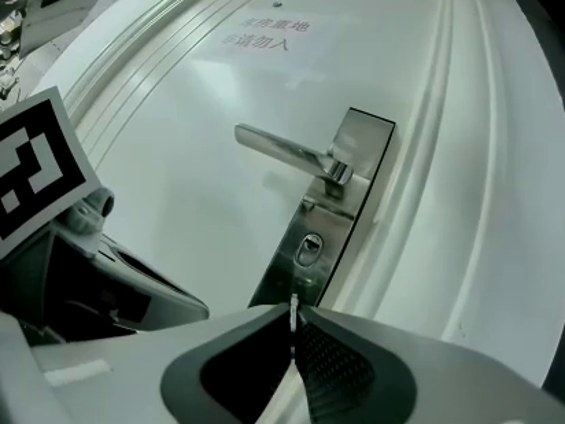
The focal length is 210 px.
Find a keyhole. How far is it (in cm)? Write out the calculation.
Pixel: (307, 249)
Opposite edges: (303, 266), (316, 233)
Size in pixels = √((316 - 303)² + (266 - 233)²) = 35 px
Actual size ≈ 4.0 cm
Distance from the camera = focal length · actual size / size in pixels = 210 · 4.0 / 35 = 24.0 cm
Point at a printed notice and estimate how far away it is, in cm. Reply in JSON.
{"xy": [272, 32], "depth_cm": 38.0}
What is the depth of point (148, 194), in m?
0.289
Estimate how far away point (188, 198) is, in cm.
27.7
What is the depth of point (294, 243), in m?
0.231
